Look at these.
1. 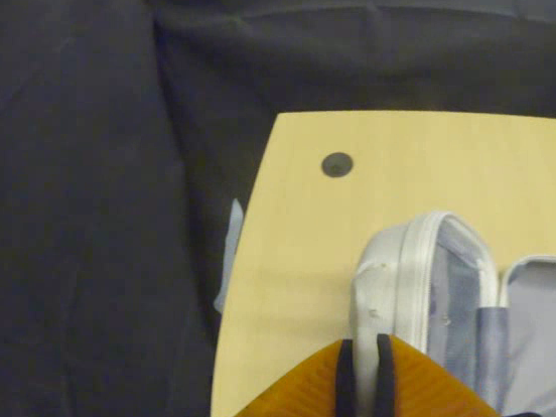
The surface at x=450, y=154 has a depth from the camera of 52 centimetres.
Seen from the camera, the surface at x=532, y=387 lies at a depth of 26 centimetres.
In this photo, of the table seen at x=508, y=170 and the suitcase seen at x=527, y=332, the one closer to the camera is the suitcase.
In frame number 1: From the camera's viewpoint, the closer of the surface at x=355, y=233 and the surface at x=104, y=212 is the surface at x=355, y=233.
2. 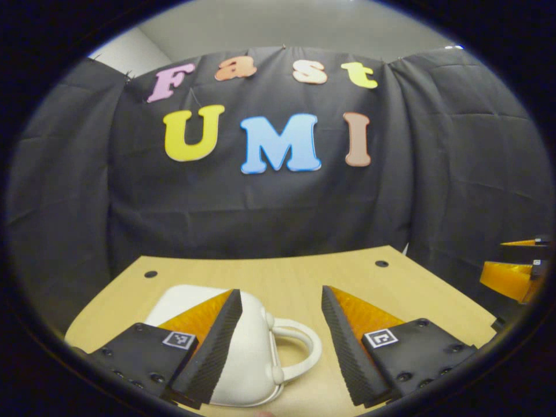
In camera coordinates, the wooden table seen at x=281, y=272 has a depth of 62 centimetres.
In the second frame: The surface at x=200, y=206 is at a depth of 93 centimetres.
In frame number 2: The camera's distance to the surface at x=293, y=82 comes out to 88 centimetres.
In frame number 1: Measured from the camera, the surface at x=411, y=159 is 54 centimetres away.
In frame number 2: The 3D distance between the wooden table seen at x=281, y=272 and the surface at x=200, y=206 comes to 60 centimetres.
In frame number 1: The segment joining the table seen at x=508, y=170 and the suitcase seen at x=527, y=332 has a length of 33 centimetres.
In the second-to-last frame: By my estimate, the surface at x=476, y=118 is 55 centimetres from the camera.
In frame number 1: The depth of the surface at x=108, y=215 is 73 centimetres.
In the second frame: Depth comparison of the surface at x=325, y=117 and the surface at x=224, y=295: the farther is the surface at x=325, y=117.
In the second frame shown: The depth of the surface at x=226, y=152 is 91 centimetres.
